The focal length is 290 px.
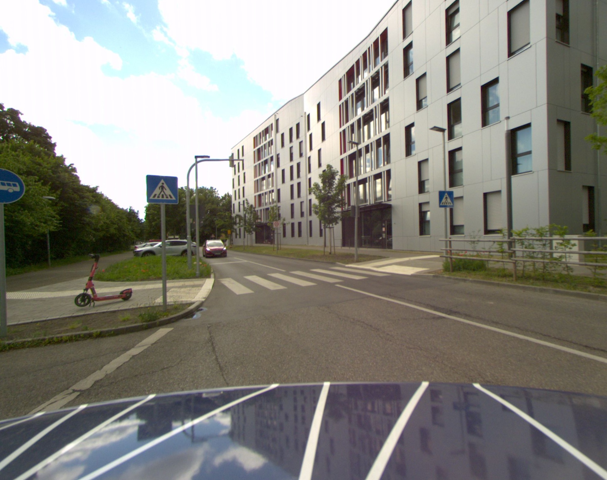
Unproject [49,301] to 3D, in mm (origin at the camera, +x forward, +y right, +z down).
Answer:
(8994, -7187, 1743)

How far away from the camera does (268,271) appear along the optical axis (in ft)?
48.4

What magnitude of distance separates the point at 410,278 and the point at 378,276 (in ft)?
4.42

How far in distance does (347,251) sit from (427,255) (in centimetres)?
738

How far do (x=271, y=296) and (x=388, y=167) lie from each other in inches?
674

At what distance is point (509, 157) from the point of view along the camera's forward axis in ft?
42.7

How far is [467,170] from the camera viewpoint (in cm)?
1523

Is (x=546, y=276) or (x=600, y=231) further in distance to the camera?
(x=600, y=231)

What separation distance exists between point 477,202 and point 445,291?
9.59 metres

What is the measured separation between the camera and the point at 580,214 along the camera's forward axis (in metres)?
12.2

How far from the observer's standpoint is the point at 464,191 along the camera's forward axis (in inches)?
610

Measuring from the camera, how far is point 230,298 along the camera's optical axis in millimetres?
8576

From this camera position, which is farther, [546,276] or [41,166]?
[41,166]

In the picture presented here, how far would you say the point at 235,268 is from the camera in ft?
57.1

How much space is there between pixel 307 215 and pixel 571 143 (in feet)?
99.2

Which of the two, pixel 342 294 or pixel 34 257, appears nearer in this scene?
pixel 342 294

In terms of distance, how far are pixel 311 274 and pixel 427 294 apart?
244 inches

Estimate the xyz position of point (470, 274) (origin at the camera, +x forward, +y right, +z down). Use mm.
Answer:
(8837, 5342, 1088)

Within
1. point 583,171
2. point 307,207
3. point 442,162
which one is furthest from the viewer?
point 307,207

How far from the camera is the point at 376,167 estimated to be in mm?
23842

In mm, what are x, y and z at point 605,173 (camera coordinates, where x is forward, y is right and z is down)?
(12874, 14669, -3199)

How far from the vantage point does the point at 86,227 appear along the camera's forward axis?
2310 centimetres

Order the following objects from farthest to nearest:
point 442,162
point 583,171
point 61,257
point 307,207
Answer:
point 307,207 > point 61,257 > point 442,162 > point 583,171
